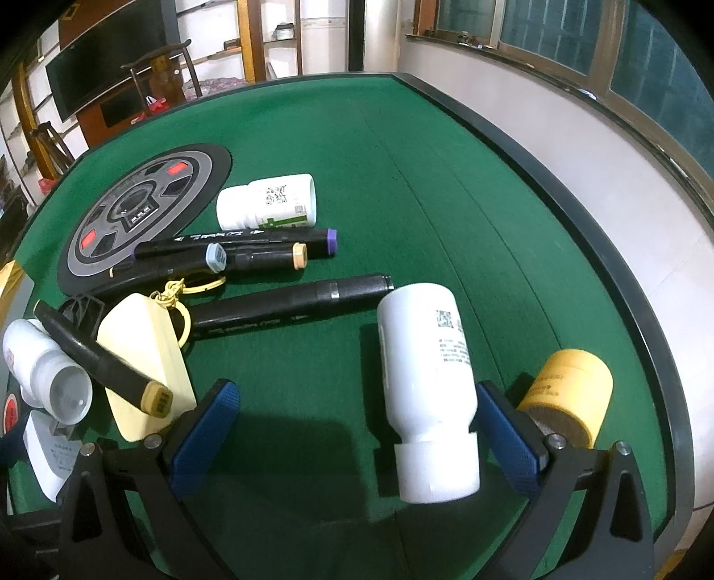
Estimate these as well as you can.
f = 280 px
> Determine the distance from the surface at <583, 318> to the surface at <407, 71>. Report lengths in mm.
2033 millimeters
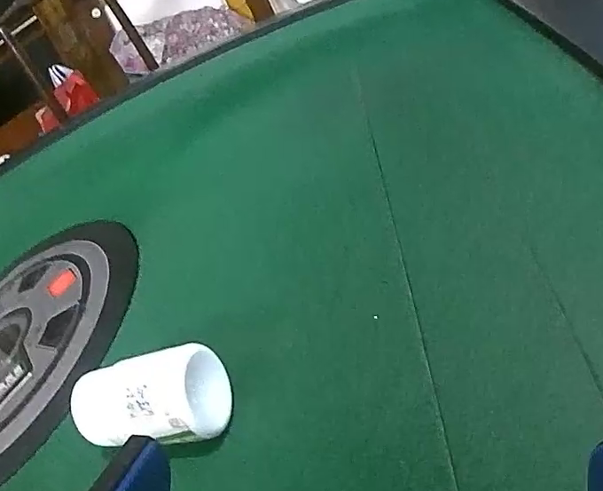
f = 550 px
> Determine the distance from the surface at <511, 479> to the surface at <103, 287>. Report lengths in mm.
249 millimeters
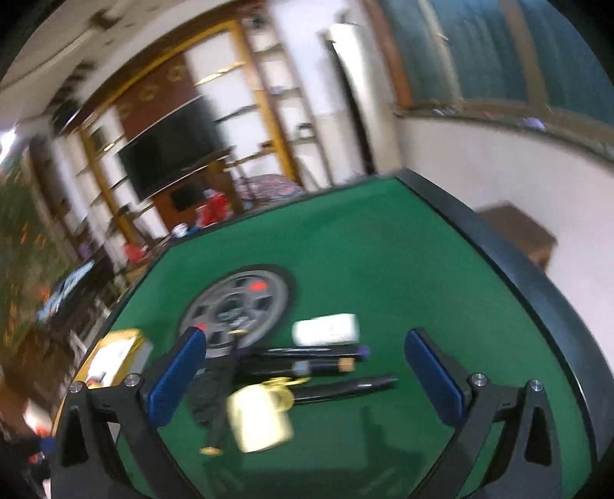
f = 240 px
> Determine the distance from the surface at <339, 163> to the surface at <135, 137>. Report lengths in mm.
2207 millimeters
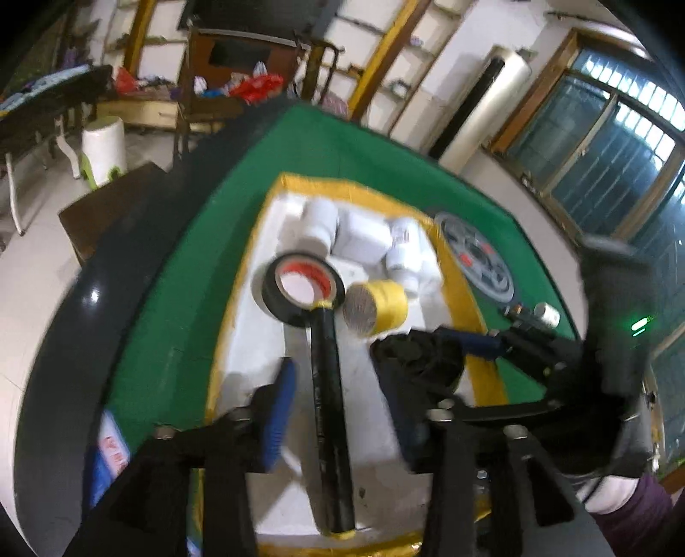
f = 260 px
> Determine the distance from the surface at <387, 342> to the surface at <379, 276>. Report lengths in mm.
98 millimeters
